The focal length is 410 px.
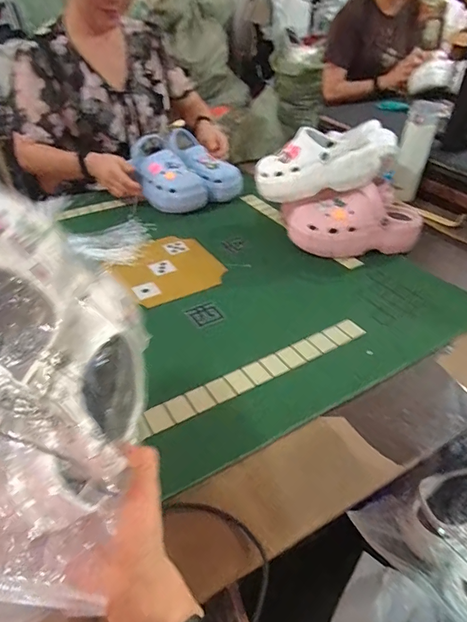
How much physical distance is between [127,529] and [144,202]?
2.908ft

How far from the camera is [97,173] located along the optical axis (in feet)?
3.464

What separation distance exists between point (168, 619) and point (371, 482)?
0.951 ft

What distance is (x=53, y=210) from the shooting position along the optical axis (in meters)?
1.001

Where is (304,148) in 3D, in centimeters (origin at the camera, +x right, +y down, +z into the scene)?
(14.5, -33.2, 83.6)

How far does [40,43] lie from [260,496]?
1.183m

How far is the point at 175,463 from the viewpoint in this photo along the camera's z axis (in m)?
0.500

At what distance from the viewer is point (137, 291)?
0.775 meters

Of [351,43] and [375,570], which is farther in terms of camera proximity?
[351,43]

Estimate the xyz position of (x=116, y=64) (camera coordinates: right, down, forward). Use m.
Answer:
(-0.311, -0.659, 1.095)

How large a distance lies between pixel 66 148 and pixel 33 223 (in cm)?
90.9

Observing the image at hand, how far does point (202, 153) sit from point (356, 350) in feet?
2.313

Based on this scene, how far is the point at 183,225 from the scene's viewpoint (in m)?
1.002

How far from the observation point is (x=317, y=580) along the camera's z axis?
0.570 m

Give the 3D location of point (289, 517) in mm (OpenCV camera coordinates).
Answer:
(61, 224, 444)

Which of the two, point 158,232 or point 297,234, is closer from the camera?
point 297,234

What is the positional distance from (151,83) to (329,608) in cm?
133.2

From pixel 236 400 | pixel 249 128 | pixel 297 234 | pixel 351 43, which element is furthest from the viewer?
pixel 351 43

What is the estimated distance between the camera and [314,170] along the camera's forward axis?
0.835 m

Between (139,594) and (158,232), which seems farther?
(158,232)

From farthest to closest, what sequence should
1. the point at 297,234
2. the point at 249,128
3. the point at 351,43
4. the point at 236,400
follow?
the point at 351,43, the point at 249,128, the point at 297,234, the point at 236,400

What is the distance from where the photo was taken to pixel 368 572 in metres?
0.588

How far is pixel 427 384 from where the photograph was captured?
23.58 inches
